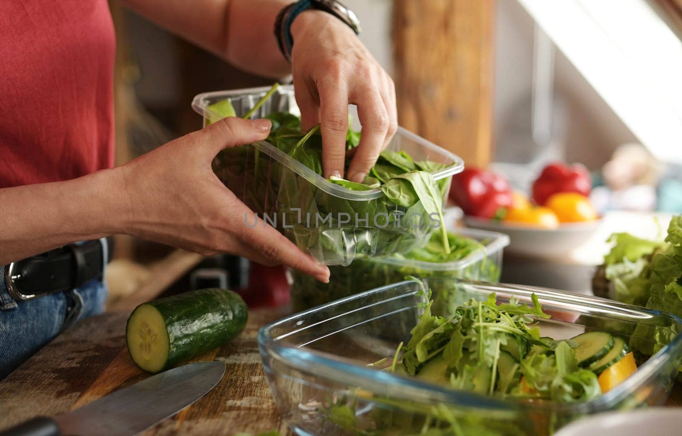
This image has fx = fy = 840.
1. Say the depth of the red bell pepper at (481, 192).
About 126 cm.
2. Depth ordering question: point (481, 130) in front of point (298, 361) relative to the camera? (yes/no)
No.
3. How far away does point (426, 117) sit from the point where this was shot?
About 151 cm.
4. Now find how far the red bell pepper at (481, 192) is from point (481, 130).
About 28 cm.
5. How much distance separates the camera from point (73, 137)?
About 78 cm.
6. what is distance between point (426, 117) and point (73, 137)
About 84 cm.
